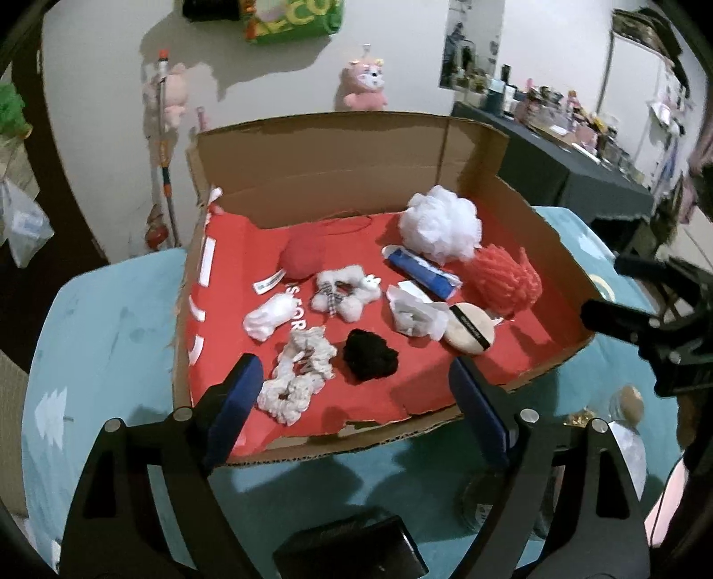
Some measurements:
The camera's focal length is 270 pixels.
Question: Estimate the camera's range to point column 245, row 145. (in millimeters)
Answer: 241 mm.

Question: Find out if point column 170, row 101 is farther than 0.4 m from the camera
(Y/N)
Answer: Y

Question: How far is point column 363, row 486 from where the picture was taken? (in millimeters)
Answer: Close to 156 mm.

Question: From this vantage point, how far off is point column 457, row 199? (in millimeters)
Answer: It's 282 mm away.

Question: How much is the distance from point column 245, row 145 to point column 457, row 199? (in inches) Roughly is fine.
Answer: Approximately 9 in.

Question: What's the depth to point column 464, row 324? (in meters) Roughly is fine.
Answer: The depth is 0.23 m.

